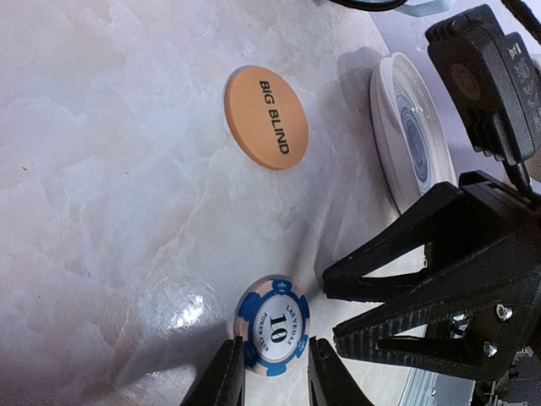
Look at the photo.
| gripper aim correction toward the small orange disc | left 0 centimeters; up 7 centimeters |
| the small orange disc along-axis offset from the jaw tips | 7 centimeters |
